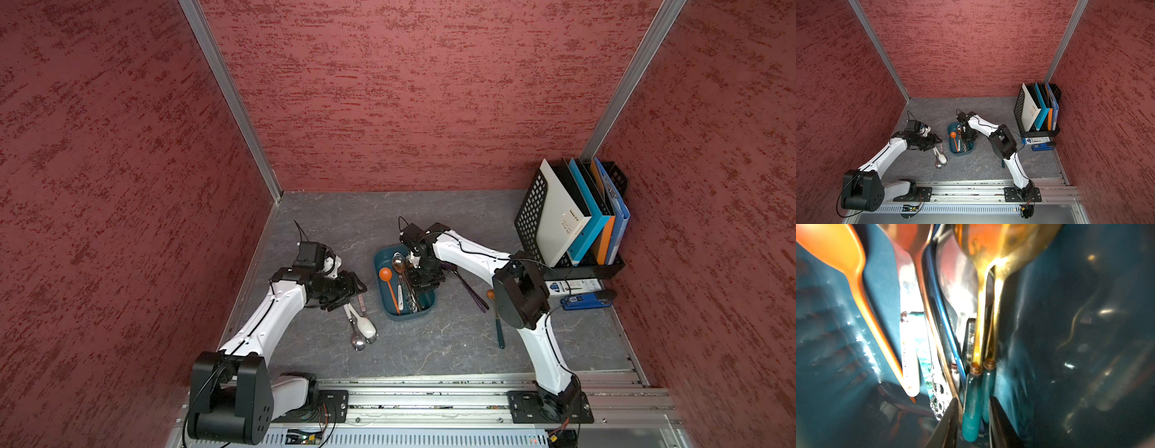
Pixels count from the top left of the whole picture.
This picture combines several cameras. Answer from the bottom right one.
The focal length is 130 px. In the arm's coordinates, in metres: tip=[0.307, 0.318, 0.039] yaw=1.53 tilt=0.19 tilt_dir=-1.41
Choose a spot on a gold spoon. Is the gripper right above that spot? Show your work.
Gold spoon: pixel (971, 408)
Spot straight below the gripper: (974, 405)
Offset right in the picture ~ -0.001 m
Offset up in the picture ~ 0.000 m
Picture right, in the arm's axes = (cos(yaw), sin(yaw)) = (cos(1.53), sin(1.53)) = (0.041, 0.999)
Picture up, in the arm's axes = (-sin(yaw), cos(yaw)) = (-0.999, 0.041)
Move = offset right * picture right + offset up * picture up = -0.001 * (0.041, 0.999) + 0.000 * (-0.999, 0.041) = (0.000, -0.001) m
Target = tip + move = (0.307, 0.318) + (0.000, -0.001) = (0.307, 0.317) m
Length of the move = sqrt(0.000**2 + (-0.001)**2) = 0.001 m
Lined up (within 0.02 m)? 0.001 < 0.02, so yes
